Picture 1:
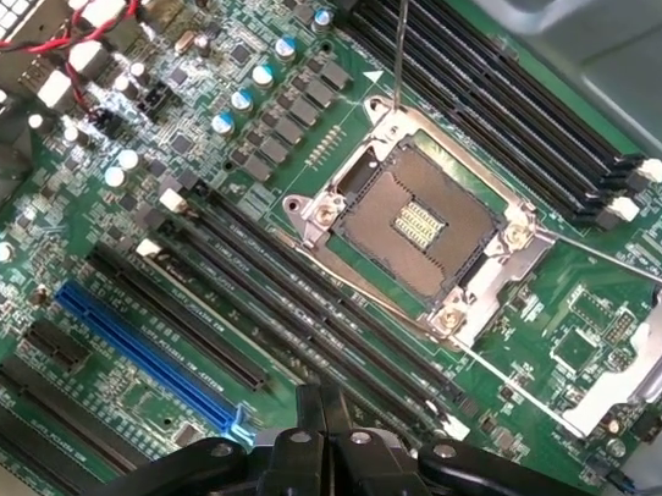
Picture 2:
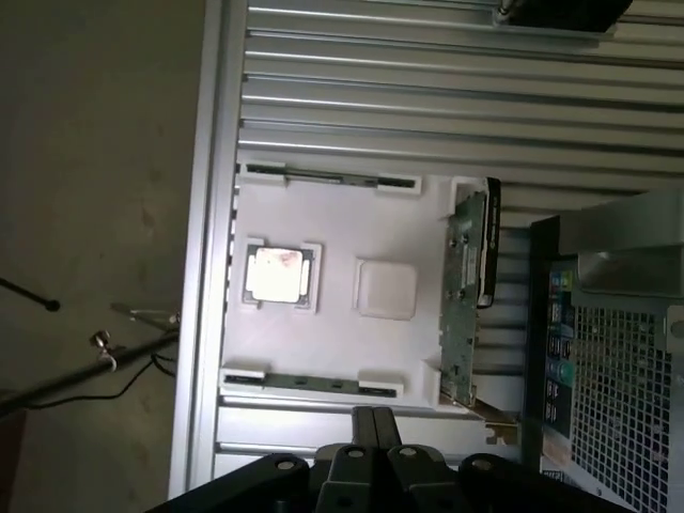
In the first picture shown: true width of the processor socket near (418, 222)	0.060 m
